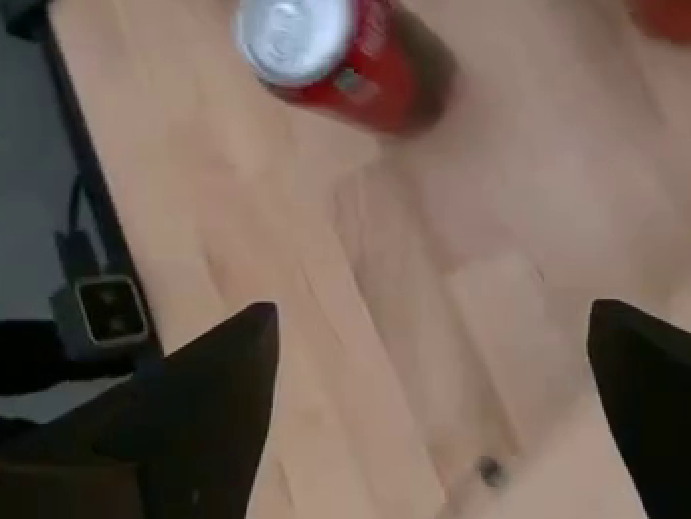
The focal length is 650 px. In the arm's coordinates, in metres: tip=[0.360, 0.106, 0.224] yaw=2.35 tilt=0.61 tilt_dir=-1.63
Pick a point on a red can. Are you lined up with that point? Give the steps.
Red can: pixel (339, 50)
Going straight down, the gripper lands at: (598, 283)
Error right in the image ≈ -0.078 m
Error up in the image ≈ 0.090 m
Image right, in the arm's axes = (cos(yaw), sin(yaw)) = (cos(2.35), sin(2.35)) = (-0.703, 0.711)
Image up, in the arm's axes = (-sin(yaw), cos(yaw)) = (-0.711, -0.703)
Move = error right * image right + error up * image up = -0.078 * (-0.703, 0.711) + 0.090 * (-0.711, -0.703) = (-0.009, -0.119) m
Target = tip + move = (0.360, 0.106) + (-0.009, -0.119) = (0.351, -0.013) m
Distance to move = sqrt((-0.009)^2 + (-0.119)^2) = 0.119 m
Lined up (within 0.02 m)? 0.119 >= 0.02, so no
